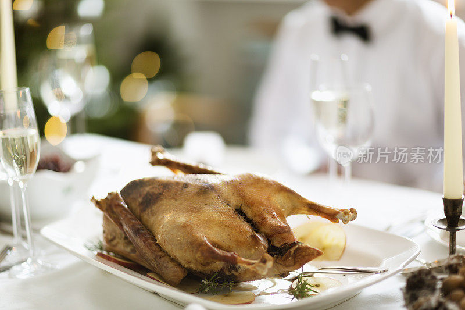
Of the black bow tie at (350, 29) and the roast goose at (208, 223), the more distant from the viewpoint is the black bow tie.
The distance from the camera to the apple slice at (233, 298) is 83.9 centimetres.
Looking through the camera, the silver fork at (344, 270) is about 90.6 centimetres away.
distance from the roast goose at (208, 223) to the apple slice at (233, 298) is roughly 9.3 centimetres
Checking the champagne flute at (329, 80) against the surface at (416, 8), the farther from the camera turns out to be the surface at (416, 8).
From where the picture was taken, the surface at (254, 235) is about 84.1 centimetres away.
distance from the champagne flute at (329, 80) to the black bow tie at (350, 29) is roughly 79.5 centimetres
